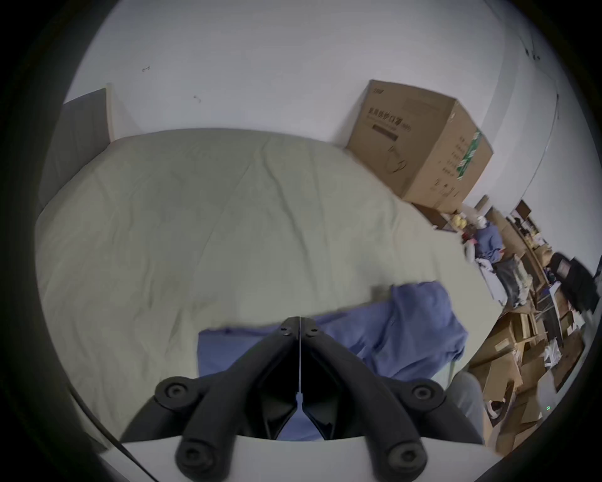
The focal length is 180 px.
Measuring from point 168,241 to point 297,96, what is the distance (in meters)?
0.93

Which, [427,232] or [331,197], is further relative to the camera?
[427,232]

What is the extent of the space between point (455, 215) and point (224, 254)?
111.2 centimetres

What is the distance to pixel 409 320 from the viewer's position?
0.23 metres

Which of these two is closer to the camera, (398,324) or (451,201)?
(398,324)

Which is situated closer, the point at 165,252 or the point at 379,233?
the point at 165,252

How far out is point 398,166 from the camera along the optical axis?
0.65 metres

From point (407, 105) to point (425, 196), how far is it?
41.8 cm

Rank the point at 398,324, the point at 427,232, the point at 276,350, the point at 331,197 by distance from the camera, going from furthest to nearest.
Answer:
1. the point at 427,232
2. the point at 331,197
3. the point at 398,324
4. the point at 276,350

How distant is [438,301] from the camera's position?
254 millimetres

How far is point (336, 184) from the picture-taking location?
545mm

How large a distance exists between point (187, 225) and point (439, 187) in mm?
927

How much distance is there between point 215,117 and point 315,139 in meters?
0.59

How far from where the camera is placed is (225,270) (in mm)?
248

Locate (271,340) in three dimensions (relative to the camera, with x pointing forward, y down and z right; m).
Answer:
(0.081, 0.050, -0.015)

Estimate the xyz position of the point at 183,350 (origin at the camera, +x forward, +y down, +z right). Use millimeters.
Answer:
(156, 130, -140)

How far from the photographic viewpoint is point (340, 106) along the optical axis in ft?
2.70

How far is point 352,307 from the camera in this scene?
0.851ft

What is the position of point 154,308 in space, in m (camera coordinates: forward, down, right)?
(0.174, 0.090, -0.197)

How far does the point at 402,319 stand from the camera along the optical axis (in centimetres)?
23.2

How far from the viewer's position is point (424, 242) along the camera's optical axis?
0.47 meters

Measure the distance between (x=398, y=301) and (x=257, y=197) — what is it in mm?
353

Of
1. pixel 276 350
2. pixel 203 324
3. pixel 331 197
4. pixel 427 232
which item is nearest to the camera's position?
pixel 276 350
